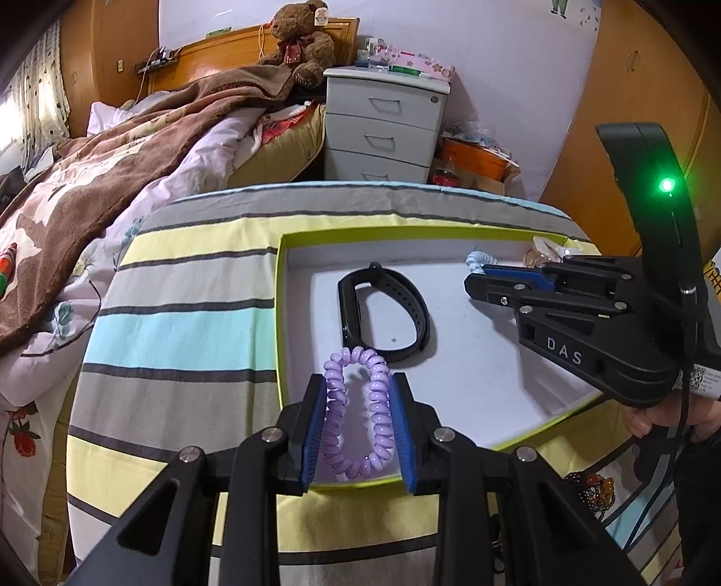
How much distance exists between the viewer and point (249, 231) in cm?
22.2

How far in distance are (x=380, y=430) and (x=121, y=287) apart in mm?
234

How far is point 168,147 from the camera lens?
491 mm

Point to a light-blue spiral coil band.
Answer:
(480, 259)

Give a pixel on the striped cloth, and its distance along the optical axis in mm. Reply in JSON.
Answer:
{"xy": [180, 333], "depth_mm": 159}

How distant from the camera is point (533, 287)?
134 millimetres

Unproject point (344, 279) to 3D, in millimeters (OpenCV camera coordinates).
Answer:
(-7, -19, 170)

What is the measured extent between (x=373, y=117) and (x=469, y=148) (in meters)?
0.445

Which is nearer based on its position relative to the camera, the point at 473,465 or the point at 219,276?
the point at 473,465

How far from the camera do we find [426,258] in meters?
0.211

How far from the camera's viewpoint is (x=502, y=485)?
0.060 metres

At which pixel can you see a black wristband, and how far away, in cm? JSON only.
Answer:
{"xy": [346, 311], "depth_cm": 15.8}

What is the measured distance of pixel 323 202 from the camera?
0.838ft

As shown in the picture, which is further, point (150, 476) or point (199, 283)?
point (199, 283)

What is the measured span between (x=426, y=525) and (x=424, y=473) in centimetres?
7.8

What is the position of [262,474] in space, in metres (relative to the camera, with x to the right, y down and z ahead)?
(-0.025, 0.044, 0.062)

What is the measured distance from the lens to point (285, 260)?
0.576 feet

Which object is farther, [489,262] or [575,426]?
[489,262]

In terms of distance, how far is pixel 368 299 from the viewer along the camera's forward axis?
0.606ft

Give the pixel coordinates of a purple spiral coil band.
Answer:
(333, 405)

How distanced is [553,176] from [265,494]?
1.524 m
